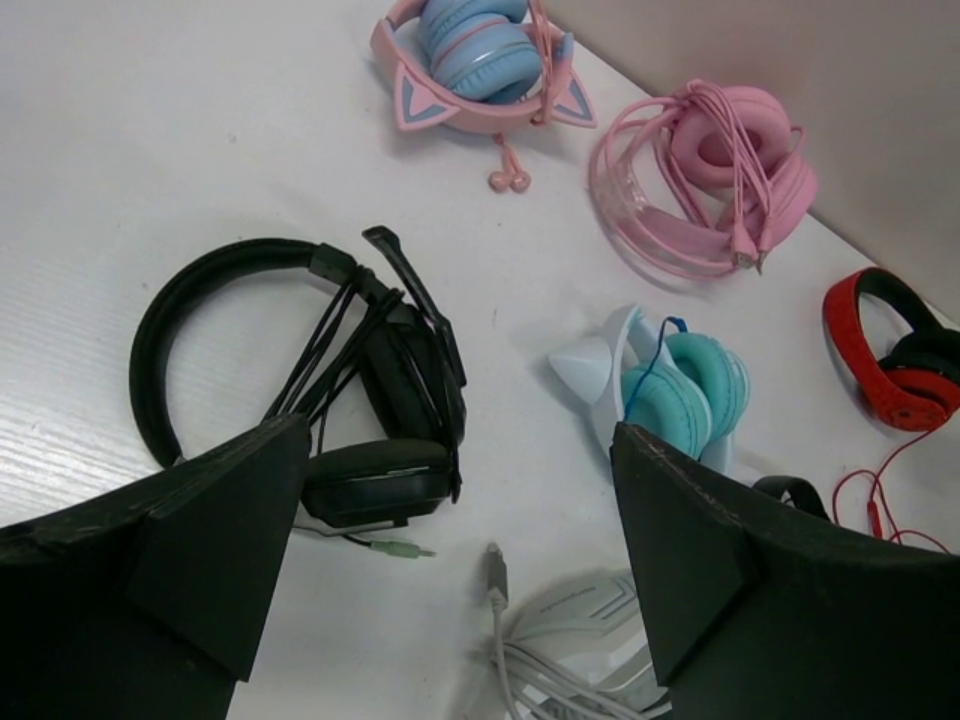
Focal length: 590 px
* **left or right the black headset seen at 305,362:** left
* **the black headset seen at 305,362 distance along gripper axis (centimeters):** 14
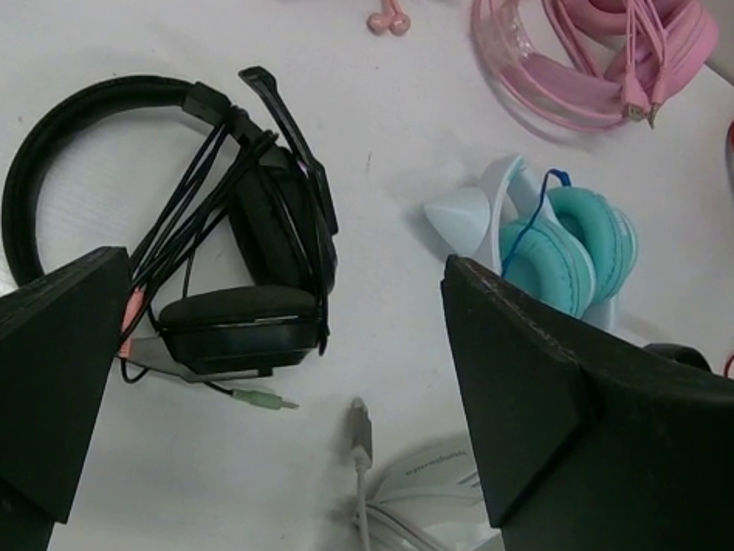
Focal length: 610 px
* **left or right the black mic headset seen at 270,226:** left
* **the black mic headset seen at 270,226 distance along gripper axis (centimeters):** 11
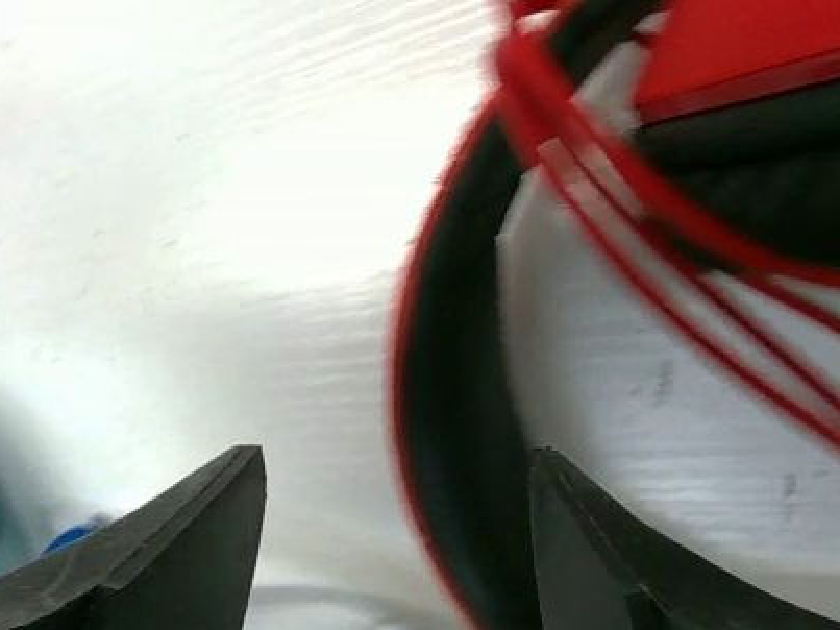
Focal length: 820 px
* **left or right the headband seen at 459,389:** right
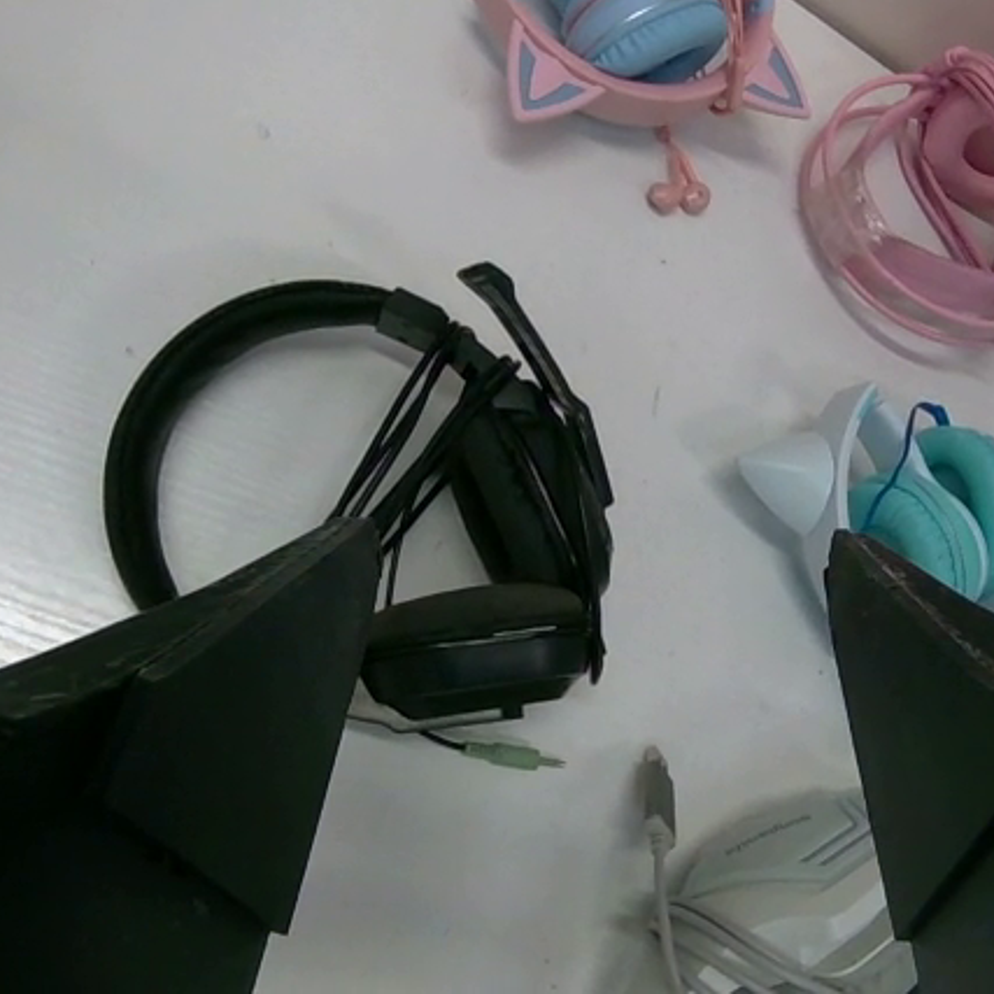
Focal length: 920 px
* **left or right the black headset seen at 469,508:** left
